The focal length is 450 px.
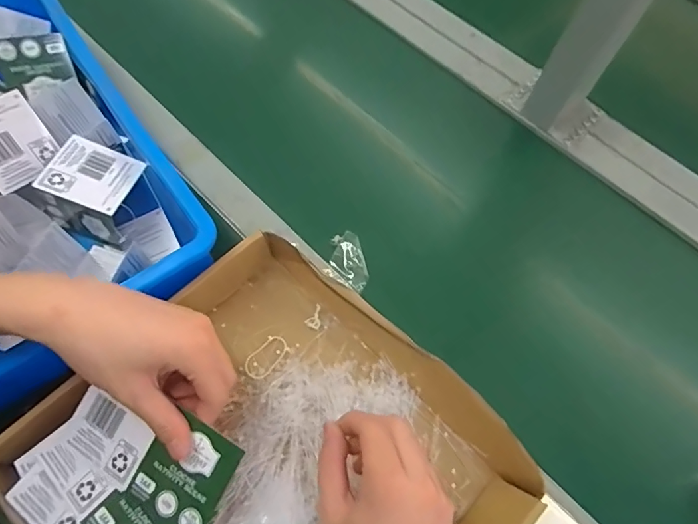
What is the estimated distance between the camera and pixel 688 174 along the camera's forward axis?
20.18 inches

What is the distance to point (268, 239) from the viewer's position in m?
0.41

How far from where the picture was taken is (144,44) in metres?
1.82

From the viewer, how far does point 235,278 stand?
0.42 metres

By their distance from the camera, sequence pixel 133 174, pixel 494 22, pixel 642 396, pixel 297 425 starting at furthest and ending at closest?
pixel 494 22 > pixel 642 396 > pixel 133 174 > pixel 297 425

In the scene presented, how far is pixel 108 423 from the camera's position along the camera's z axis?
32.4 cm

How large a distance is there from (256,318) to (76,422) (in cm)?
15.8

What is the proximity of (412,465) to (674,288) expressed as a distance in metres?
0.44

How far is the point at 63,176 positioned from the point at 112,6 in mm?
1683

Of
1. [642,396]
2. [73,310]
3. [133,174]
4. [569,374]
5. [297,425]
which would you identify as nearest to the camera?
[73,310]

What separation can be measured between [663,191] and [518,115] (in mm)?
183

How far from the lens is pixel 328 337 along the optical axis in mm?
410

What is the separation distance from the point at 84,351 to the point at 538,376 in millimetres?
580

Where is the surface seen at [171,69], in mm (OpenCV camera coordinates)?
(-744, -808, 1907)

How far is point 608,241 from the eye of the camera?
0.57 meters

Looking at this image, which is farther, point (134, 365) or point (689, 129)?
point (689, 129)

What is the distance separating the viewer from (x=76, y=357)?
280 millimetres

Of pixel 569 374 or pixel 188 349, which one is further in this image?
pixel 569 374

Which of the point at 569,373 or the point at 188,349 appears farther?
the point at 569,373

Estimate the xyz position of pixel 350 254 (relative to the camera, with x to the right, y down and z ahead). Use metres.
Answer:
(0.002, -0.008, 0.461)

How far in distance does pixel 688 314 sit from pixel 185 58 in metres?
1.95

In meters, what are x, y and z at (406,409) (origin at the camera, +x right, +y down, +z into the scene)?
(0.048, 0.124, 0.381)

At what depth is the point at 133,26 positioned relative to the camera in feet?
5.73
